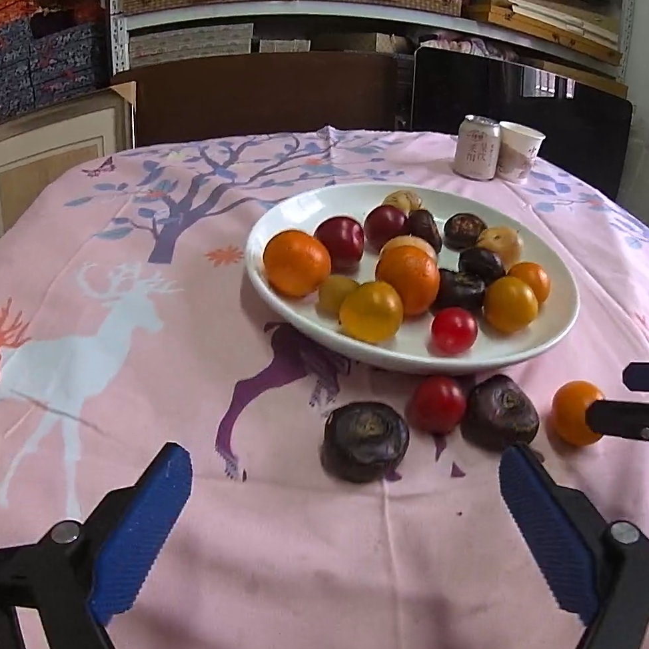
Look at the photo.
(1) Would the paper cup have to move leftward in the image to sit directly above or below the dark purple fruit at pixel (366, 432)?
Solution: Yes
(2) Measuring in pixels up from the bottom edge of the photo, is the loose orange at pixel (574, 412) at a lesser height than the paper cup?
Solution: Yes
(3) Would the horizontal pixel coordinate of the centre be smaller than that of the paper cup?
Solution: Yes
(4) If you removed whichever of the loose orange at pixel (574, 412) or the dark purple fruit at pixel (366, 432) is further left in the image, which would remain?
Solution: The loose orange
(5) If the white plate at pixel (561, 326) were slid sideways to the farther side edge of the photo, which edge would it reach, left or right?
Solution: Left
(6) Scanning the photo bottom row first and moving up, which gets encountered earlier, the paper cup or the dark purple fruit at pixel (366, 432)?
Solution: The dark purple fruit
